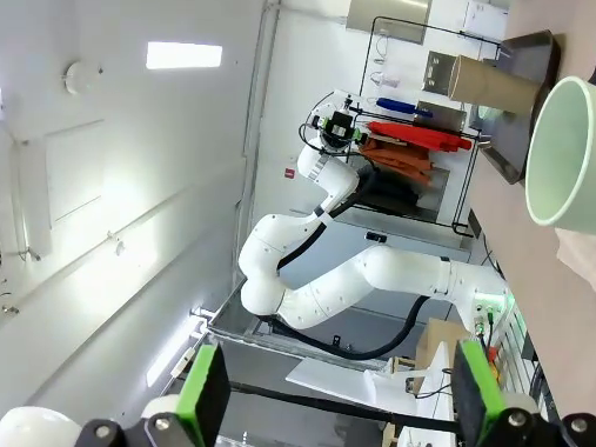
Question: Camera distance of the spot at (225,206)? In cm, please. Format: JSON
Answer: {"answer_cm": 405.5}

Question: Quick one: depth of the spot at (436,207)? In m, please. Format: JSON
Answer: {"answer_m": 4.442}

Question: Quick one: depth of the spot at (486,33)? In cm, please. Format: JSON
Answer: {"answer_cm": 345.4}

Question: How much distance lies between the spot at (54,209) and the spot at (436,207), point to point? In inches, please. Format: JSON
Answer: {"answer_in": 146.4}

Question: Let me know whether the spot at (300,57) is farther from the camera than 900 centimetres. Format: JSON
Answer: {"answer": false}

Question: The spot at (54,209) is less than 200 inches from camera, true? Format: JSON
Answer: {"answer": true}

